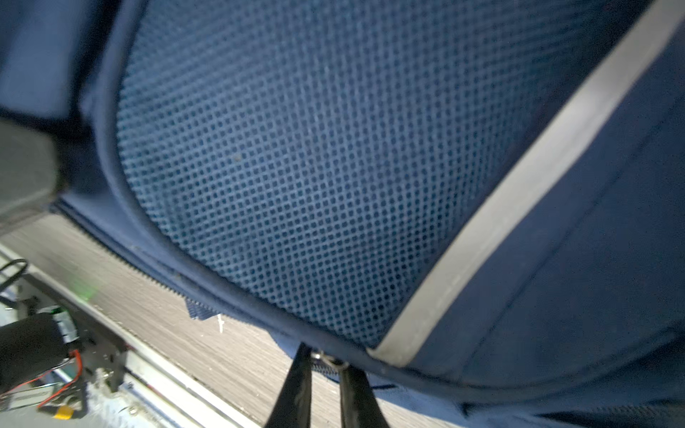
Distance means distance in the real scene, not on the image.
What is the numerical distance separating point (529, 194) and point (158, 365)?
36.3 cm

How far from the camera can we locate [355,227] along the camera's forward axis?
0.199 ft

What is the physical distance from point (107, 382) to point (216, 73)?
1.317 ft

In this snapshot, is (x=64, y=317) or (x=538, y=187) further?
(x=64, y=317)

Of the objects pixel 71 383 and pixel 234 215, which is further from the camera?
pixel 71 383

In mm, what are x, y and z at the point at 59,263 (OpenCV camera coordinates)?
(-355, 60, 313)

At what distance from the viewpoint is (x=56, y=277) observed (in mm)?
320

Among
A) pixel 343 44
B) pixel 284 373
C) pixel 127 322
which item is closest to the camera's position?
pixel 343 44

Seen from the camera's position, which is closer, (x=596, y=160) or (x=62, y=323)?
(x=596, y=160)

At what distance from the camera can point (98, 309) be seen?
296 mm

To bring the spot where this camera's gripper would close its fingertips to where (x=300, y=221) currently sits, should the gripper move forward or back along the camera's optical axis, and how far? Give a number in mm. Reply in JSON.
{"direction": "back", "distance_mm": 35}

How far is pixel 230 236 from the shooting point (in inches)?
2.38

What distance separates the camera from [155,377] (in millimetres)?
274

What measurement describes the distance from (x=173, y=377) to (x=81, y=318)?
0.15 m

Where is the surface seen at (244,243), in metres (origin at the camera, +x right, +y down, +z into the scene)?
(-0.022, 0.007, 0.060)

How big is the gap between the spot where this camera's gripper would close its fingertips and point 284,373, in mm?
152

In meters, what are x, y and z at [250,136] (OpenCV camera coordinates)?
(-0.018, -0.016, 0.054)

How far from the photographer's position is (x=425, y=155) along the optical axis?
5.5 cm

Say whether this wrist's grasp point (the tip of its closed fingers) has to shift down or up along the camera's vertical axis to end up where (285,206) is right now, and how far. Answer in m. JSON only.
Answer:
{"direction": "up", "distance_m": 0.052}

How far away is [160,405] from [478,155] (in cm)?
38.7

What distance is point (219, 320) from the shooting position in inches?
9.14

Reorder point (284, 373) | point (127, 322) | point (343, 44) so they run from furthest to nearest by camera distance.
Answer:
point (127, 322)
point (284, 373)
point (343, 44)

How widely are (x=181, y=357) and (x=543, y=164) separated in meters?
0.33

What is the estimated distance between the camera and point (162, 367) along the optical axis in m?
0.27

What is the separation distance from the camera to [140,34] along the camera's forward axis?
52 mm

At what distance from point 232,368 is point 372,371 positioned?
220 mm

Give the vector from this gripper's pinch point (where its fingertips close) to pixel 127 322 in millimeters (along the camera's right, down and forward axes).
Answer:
(-237, 68, 187)
